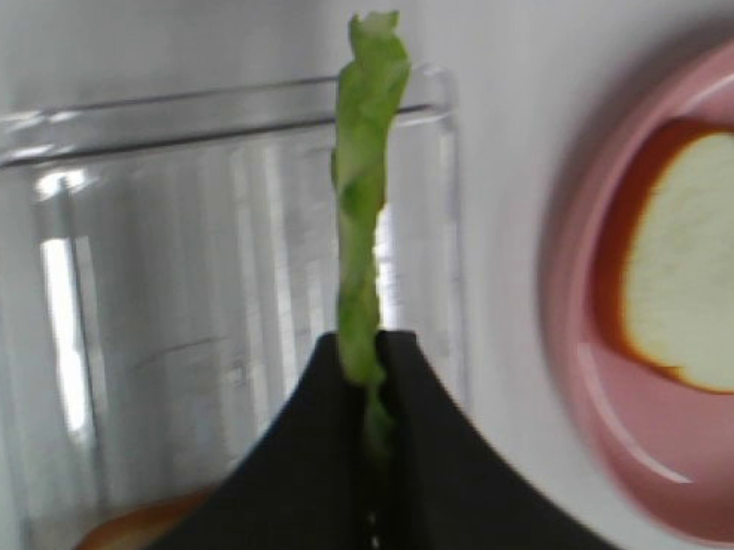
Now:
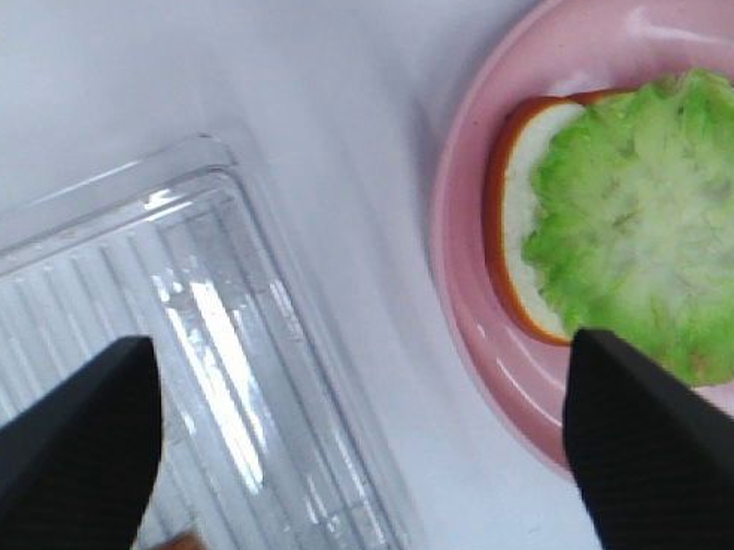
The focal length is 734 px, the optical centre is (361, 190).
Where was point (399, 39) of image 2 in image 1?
[577, 23]
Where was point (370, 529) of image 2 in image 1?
hidden
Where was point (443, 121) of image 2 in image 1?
[592, 117]
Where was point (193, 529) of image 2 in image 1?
hidden
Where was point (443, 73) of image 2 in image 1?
[606, 70]
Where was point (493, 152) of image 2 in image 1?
[635, 162]
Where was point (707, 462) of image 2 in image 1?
on the gripper
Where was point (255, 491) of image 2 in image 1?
hidden
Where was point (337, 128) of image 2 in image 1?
[495, 96]
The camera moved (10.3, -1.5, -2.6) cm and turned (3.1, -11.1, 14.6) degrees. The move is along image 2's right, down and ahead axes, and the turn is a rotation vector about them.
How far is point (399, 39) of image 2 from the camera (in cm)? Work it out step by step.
Same point in image 1: (577, 23)
Lens distortion: small
With the camera's turn undone = (577, 23) rotated by (-3.1, 11.1, -14.6) degrees = (688, -17)
Parallax in x = 688 - 399 = 289 px
Pixels from centre = 688 - 361 = 327 px
Depth = (focal length * move right - pixels from centre * move ahead) / parallax = (734 * 10.3 - 327 * (-2.6)) / 289 = (7560.2 - (-850.2)) / 289 = 8410.4 / 289 = 29.1 cm
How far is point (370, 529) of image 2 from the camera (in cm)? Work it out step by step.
Same point in image 1: hidden, so can't triangulate
Depth by eye ≈ 29.6 cm
